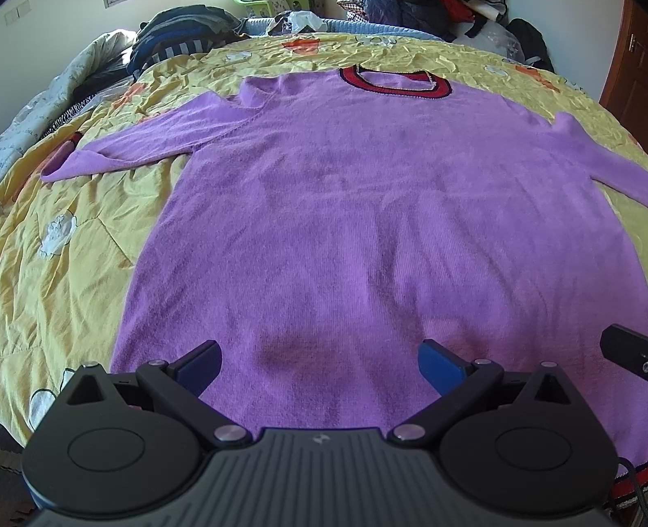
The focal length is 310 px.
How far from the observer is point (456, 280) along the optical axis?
7.48 inches

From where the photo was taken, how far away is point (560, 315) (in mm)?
170

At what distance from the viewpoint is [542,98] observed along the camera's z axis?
0.43 metres

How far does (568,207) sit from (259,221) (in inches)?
11.68

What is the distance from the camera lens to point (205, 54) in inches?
22.95

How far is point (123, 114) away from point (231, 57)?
0.922 feet

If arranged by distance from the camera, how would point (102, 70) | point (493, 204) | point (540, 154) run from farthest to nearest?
point (102, 70)
point (540, 154)
point (493, 204)

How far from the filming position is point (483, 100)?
373 millimetres

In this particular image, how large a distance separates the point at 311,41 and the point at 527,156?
563mm

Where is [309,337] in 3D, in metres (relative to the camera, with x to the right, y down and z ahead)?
(-0.009, 0.043, 0.175)

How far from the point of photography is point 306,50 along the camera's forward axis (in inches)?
21.20

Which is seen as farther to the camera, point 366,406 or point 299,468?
point 366,406

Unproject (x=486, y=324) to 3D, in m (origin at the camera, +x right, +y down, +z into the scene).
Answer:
(0.103, 0.038, 0.171)

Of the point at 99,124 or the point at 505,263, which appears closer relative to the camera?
the point at 505,263

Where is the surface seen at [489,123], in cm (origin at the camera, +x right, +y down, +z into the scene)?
(21.5, -18.2, 32.6)

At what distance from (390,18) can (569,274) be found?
1.55 meters

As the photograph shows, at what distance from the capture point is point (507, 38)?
1100 mm

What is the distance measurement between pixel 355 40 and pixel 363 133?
19.57 inches

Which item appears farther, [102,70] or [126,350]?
[102,70]

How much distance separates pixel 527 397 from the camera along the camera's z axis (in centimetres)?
6.5

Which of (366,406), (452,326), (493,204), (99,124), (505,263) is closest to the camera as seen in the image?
(366,406)

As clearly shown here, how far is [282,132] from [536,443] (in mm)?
331

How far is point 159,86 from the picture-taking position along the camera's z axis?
472 mm
